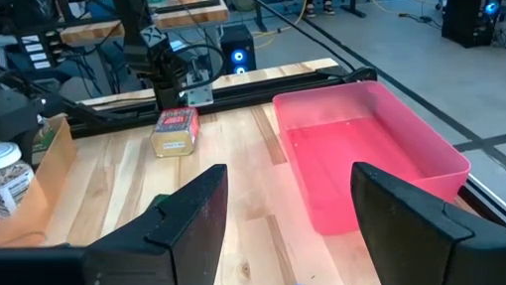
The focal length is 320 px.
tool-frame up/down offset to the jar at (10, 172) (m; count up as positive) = -0.129
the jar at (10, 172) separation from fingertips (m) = 0.427
